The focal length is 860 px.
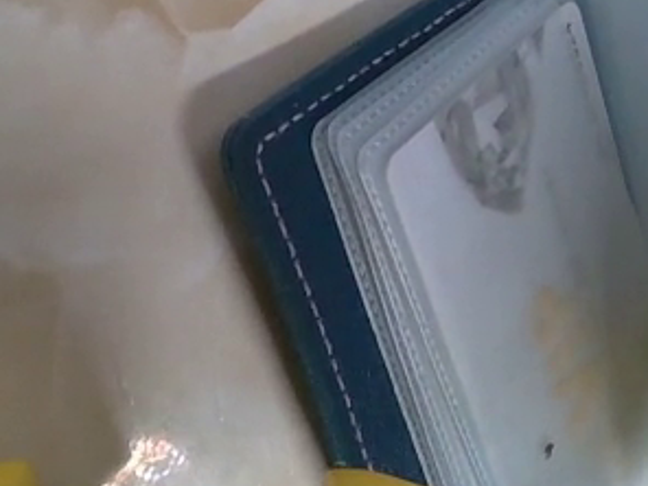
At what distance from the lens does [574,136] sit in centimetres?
14.7

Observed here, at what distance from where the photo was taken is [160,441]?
0.350 feet

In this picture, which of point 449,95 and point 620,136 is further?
point 620,136

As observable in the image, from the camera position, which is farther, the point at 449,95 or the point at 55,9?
the point at 449,95

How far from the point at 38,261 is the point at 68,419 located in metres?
0.02

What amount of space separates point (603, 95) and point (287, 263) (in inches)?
2.88

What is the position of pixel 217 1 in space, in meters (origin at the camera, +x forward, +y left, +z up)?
(0.108, 0.013, 0.031)

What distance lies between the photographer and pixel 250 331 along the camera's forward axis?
0.12 m

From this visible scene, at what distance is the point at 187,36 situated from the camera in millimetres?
105

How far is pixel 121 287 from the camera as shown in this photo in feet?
0.33

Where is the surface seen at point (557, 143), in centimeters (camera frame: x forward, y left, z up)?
(14.3, -3.6, 1.6)

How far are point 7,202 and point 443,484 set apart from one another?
76 mm

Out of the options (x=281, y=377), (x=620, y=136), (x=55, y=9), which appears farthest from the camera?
(x=620, y=136)

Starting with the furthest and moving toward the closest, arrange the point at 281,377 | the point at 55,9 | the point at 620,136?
the point at 620,136, the point at 281,377, the point at 55,9

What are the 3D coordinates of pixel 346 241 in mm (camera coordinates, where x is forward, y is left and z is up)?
(115, -3, 0)

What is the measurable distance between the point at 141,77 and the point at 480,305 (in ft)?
0.20

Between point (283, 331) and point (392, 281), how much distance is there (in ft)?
0.05

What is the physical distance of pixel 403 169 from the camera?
11.8cm

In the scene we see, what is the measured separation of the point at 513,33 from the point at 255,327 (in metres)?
0.06

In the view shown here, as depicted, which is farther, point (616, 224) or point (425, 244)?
point (616, 224)

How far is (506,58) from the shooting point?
132mm

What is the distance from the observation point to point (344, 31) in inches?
4.91

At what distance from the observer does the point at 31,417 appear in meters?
0.09
